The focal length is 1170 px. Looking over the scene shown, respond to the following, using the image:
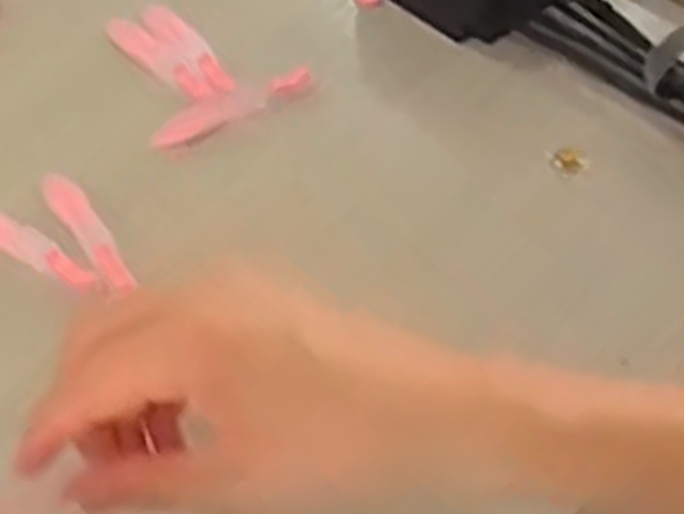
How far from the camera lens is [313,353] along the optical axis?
0.311 metres

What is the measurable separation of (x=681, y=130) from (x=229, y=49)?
19.5cm

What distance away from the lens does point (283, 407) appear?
0.313 metres

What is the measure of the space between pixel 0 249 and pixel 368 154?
6.52 inches

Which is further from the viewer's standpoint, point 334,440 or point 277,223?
point 277,223

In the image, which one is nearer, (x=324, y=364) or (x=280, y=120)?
(x=324, y=364)

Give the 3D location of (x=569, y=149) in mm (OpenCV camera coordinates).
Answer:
(91, -44, 492)

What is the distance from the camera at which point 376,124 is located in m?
0.514

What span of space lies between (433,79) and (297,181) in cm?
7.4

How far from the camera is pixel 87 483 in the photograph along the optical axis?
33.6 centimetres

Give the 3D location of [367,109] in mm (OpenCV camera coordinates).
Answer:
(10, -64, 515)

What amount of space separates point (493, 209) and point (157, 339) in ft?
0.758

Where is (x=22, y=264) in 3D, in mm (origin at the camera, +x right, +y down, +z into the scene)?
(-126, 3, 452)

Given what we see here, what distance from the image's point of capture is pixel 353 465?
319 mm

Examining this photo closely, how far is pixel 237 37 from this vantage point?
53.3cm

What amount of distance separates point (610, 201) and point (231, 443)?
0.752ft

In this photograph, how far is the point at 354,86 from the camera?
0.518 m

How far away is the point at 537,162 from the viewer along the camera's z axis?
49.6 centimetres

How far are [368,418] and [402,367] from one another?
0.016m

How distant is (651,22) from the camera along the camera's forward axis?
55.2 centimetres

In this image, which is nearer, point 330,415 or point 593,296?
point 330,415
